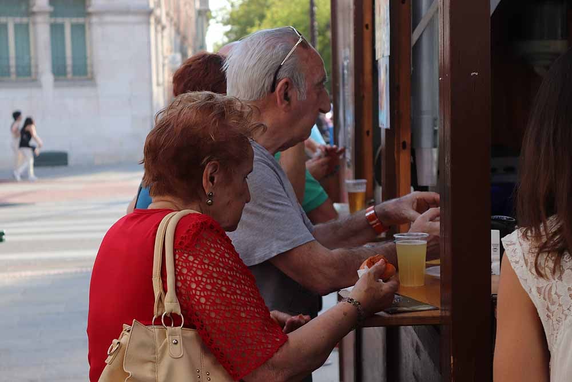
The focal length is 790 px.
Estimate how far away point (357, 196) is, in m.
4.355
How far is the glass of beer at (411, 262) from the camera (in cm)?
242.4
